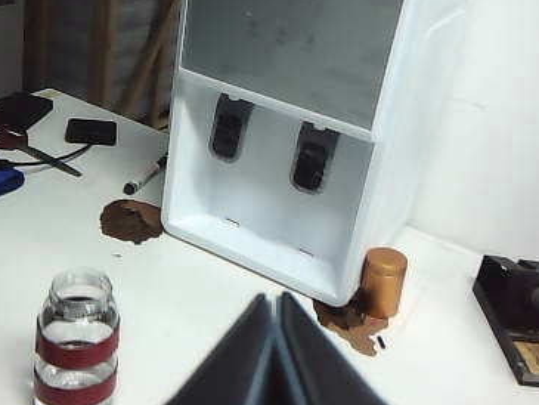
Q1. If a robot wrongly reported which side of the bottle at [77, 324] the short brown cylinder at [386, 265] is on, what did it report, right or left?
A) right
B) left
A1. B) left

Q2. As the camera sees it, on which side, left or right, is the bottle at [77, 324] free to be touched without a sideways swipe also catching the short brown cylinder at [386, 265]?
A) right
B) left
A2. B) left

